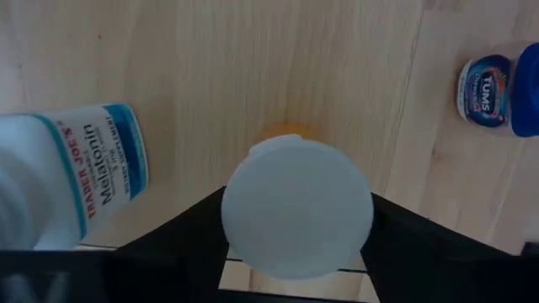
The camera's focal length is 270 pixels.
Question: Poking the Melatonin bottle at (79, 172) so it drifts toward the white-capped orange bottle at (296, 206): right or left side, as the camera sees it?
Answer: Left.

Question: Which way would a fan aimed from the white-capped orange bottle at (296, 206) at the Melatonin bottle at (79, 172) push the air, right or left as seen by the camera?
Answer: Left.

